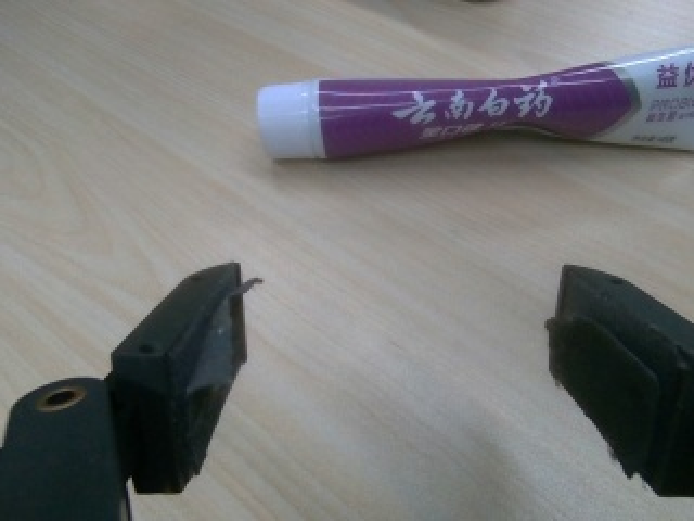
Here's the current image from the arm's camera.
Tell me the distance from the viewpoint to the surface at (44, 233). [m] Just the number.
0.173
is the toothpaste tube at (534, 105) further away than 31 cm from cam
no
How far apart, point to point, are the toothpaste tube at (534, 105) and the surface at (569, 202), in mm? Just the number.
38
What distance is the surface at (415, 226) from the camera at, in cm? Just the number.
16.7
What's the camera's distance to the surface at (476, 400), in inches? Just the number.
5.2
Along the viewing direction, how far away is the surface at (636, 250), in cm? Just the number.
15.7
